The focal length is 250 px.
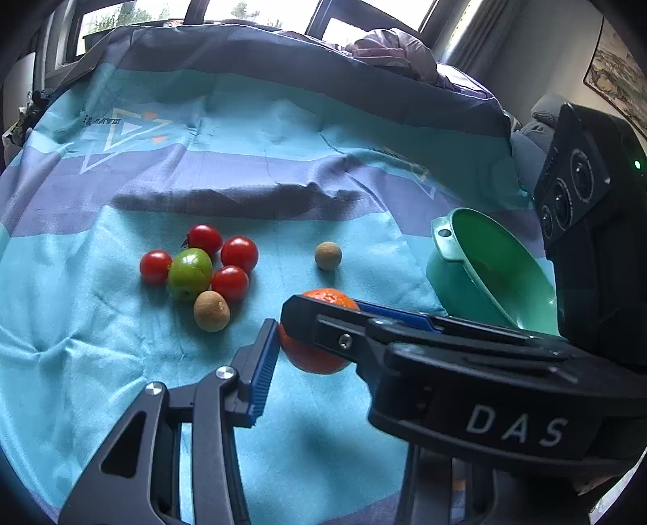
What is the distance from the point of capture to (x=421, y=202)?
405 mm

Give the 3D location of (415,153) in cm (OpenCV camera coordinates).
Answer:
(23.9, -29.4, 57.7)

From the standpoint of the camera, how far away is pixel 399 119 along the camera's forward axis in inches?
22.12

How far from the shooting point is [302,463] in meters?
0.106

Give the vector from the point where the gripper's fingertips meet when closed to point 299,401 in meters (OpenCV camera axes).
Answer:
(-0.016, 0.053, 0.011)

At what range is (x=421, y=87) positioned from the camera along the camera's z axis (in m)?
0.483

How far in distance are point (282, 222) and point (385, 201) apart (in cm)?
17.7

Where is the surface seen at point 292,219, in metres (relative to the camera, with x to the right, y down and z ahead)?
(-0.032, -0.046, 0.247)

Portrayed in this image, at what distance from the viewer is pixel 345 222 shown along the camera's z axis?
266 millimetres

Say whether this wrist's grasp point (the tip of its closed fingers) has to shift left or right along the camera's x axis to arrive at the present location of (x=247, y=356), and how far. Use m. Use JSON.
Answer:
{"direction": "left", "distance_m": 0.029}

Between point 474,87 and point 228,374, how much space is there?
0.866 meters

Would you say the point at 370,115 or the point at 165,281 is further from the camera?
the point at 370,115

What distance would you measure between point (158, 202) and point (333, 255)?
0.168m

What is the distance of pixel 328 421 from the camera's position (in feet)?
0.442

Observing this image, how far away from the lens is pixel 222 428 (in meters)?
0.052

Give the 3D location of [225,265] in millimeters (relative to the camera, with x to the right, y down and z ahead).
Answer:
(-78, 1, 184)

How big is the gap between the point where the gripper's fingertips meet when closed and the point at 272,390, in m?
0.058

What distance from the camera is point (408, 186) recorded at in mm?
428

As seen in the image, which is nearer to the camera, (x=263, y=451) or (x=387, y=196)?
(x=263, y=451)

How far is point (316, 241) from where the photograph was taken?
0.810ft

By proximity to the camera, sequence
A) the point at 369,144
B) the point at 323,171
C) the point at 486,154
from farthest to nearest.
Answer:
the point at 486,154 > the point at 369,144 > the point at 323,171

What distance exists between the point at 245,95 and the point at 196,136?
157 mm

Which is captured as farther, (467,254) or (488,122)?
(488,122)

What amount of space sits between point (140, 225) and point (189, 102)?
0.335 metres

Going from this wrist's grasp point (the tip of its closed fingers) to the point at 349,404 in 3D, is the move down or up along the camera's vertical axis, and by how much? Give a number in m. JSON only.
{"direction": "down", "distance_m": 0.060}

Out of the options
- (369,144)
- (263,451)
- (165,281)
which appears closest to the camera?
(263,451)

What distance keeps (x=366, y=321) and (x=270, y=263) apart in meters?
0.149
